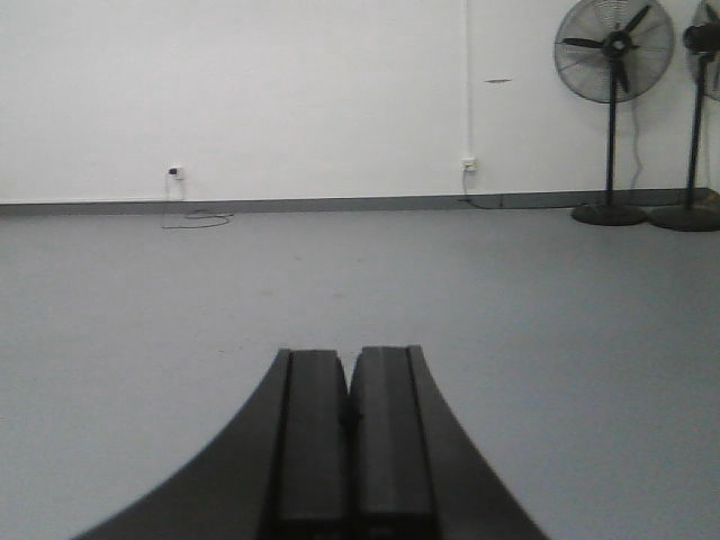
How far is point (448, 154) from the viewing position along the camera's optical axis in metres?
3.478

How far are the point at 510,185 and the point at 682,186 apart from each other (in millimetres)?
949

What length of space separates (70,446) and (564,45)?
302.4 cm

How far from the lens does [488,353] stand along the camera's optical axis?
6.136 feet

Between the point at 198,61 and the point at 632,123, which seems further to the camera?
the point at 198,61

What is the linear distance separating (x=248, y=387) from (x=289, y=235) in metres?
1.624

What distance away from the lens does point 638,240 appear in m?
2.789

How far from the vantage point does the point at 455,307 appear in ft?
7.287

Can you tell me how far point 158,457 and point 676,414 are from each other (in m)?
1.400

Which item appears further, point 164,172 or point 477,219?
point 164,172

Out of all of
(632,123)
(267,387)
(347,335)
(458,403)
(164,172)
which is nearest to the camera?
(267,387)

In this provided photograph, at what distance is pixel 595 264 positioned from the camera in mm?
2537

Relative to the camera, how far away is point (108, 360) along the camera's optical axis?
203.6 cm

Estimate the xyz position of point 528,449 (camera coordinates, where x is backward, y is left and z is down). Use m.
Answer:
(-1.425, -0.461, 0.521)

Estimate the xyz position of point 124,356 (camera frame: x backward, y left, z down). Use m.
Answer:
(-2.055, 0.819, 0.408)

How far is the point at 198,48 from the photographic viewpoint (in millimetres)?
3553

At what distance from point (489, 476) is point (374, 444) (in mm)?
23

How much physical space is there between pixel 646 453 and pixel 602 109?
7.745ft

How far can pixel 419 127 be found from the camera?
136.07 inches

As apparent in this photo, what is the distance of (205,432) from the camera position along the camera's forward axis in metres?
1.580

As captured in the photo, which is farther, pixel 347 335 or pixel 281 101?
pixel 281 101

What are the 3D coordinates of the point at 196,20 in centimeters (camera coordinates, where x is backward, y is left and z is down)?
(-349.8, 94.3, -140.5)

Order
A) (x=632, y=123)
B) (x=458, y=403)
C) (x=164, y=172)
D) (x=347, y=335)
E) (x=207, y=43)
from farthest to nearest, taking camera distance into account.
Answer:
(x=164, y=172), (x=207, y=43), (x=632, y=123), (x=347, y=335), (x=458, y=403)
